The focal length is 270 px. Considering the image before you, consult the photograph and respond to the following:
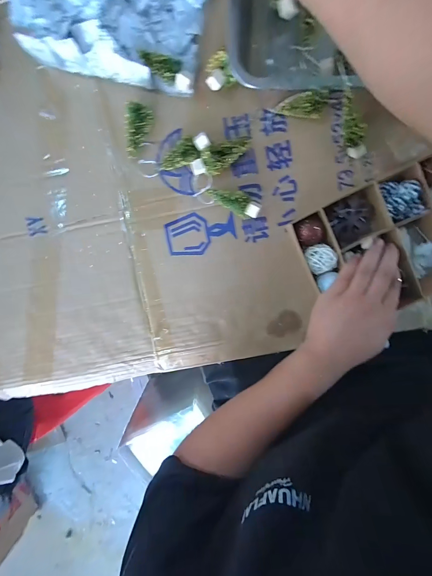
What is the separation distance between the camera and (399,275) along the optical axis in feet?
1.10

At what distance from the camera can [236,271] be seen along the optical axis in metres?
0.40

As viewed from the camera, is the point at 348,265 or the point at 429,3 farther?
the point at 348,265

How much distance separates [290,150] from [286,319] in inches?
9.23

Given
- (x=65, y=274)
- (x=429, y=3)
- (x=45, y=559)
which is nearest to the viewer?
(x=429, y=3)

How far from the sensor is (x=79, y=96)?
1.181 ft

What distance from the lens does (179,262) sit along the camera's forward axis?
0.39m

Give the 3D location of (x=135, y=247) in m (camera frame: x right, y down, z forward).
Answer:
(-0.115, -0.058, 0.391)

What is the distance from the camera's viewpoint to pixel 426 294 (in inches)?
15.58

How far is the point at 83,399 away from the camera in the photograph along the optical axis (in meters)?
0.83

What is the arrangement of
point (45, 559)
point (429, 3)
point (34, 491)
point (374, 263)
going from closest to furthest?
point (429, 3) → point (374, 263) → point (34, 491) → point (45, 559)

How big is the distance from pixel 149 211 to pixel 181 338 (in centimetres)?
18.9

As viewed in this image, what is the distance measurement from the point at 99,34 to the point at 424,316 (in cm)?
56.1

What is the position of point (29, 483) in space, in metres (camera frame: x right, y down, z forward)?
(-0.842, 0.880, 1.230)

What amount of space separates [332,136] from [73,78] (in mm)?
348

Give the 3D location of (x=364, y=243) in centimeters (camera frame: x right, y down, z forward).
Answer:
(19.5, -5.9, 35.9)

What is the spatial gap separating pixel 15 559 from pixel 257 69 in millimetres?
2138

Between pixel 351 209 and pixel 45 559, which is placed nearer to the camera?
pixel 351 209

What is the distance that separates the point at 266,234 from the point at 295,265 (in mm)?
61

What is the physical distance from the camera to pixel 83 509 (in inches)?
50.84

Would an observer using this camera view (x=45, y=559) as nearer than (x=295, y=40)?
No

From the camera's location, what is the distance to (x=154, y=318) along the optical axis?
40.6 centimetres

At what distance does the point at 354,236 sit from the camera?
367 millimetres
